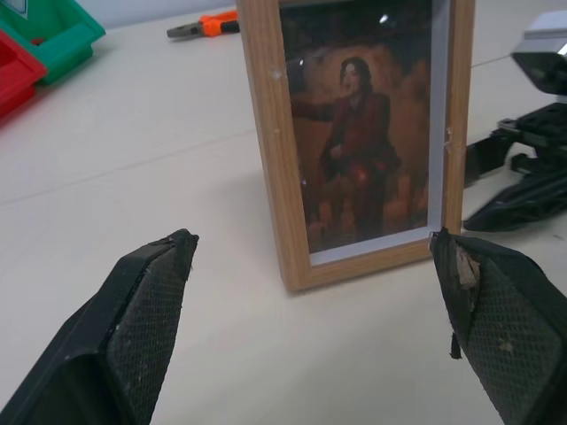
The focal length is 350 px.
As far as I can tell, point column 28, row 110 is 40 centimeters from the camera.
The distance separating point column 464, row 17 and point column 270, row 90 is roughly 10 centimeters.
Point column 358, row 284 is at a depth of 19 centimeters.
The nearer to the camera, of point column 527, row 214 and point column 270, row 90, is point column 270, row 90.
In this image, the depth of point column 462, row 98 is roughly 18 centimeters.
From where the picture was taken, point column 464, row 17 is about 16 centimeters away.
Point column 294, row 292 lies at roughly 19 centimeters from the camera.
